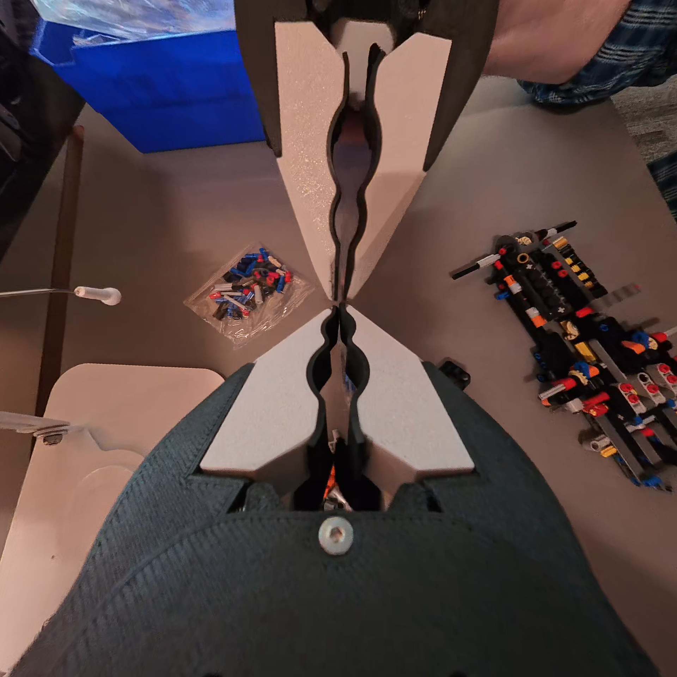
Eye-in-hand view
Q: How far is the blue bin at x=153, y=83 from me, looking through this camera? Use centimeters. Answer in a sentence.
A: From the viewpoint of this photo, the blue bin at x=153, y=83 is 24.9 cm away.
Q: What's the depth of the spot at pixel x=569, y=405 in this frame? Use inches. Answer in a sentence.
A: The estimated depth of the spot at pixel x=569, y=405 from the camera is 8.2 in.
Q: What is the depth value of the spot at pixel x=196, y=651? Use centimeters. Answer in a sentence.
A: The z-distance from the camera to the spot at pixel x=196, y=651 is 3.8 cm.
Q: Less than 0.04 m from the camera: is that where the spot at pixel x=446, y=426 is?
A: No.
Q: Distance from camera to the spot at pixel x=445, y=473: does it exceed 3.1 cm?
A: Yes.
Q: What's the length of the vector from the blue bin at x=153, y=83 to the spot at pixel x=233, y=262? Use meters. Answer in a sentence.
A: The distance of the blue bin at x=153, y=83 from the spot at pixel x=233, y=262 is about 0.163 m.
